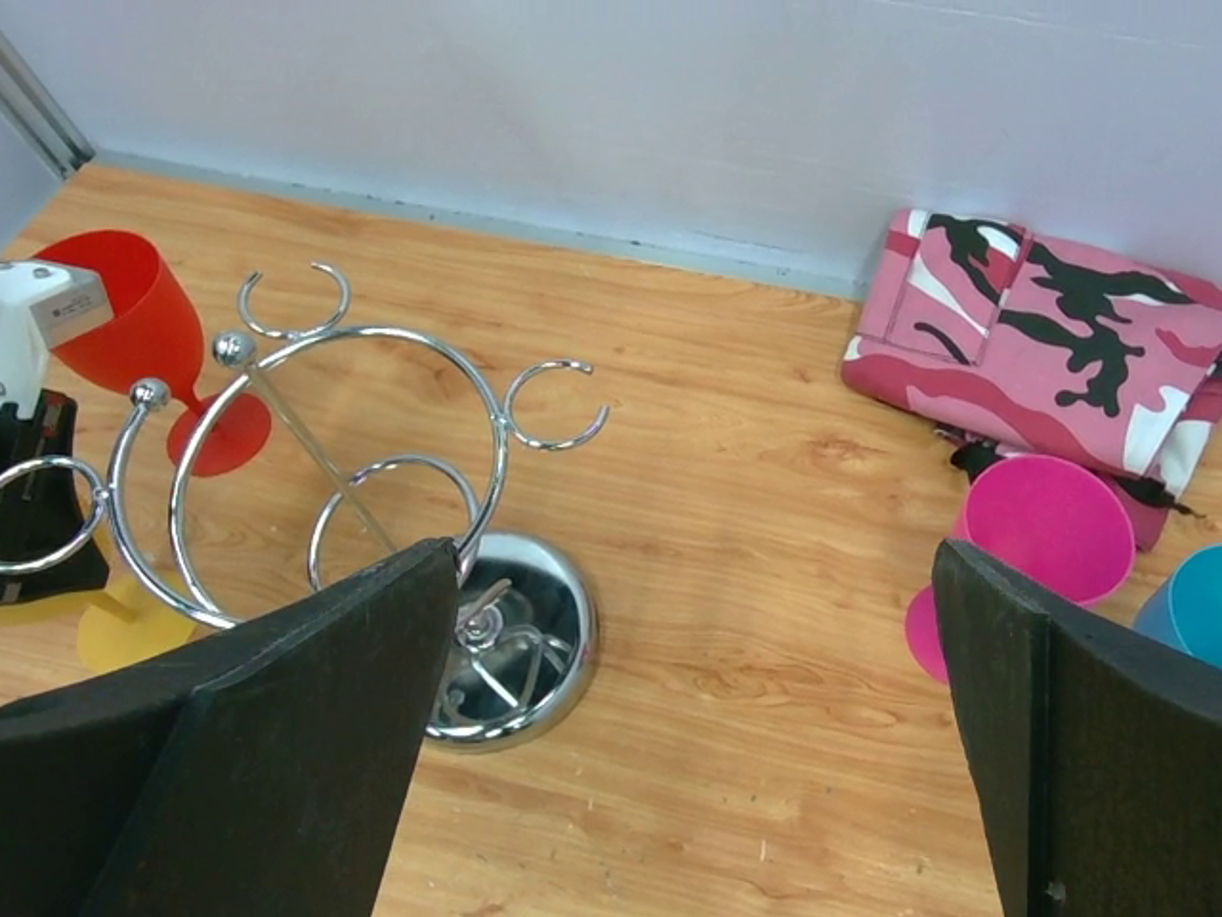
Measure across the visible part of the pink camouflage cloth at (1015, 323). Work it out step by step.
Real size ~ 26.4 cm
Edge pixels: (884, 251), (1210, 431)
Size in pixels = sqrt((1210 - 884)**2 + (431 - 251)**2) = 372 px
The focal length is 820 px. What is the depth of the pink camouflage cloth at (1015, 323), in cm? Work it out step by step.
Depth = focal length * real size / size in pixels = 820 * 26.4 / 372 = 58.2 cm
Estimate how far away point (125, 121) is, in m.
0.761
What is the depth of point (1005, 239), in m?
0.613
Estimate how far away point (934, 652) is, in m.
0.539
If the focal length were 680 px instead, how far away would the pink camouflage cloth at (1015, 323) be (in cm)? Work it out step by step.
Depth = focal length * real size / size in pixels = 680 * 26.4 / 372 = 48.3 cm
